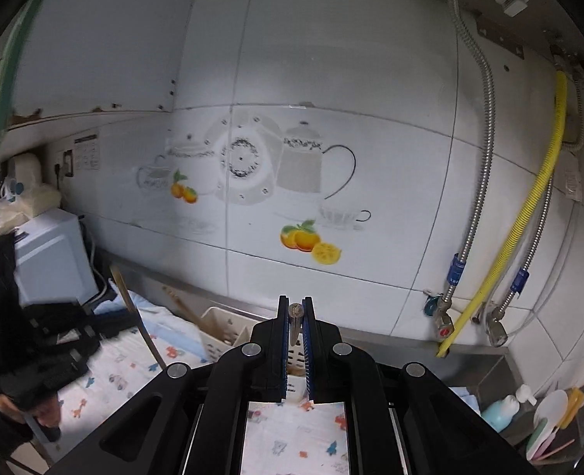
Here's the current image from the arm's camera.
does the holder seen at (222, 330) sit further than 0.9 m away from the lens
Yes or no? no
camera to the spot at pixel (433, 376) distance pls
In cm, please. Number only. 6
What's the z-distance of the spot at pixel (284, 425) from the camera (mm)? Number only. 316
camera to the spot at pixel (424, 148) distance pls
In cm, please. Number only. 28
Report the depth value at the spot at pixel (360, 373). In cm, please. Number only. 7
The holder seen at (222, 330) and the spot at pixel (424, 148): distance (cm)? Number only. 45
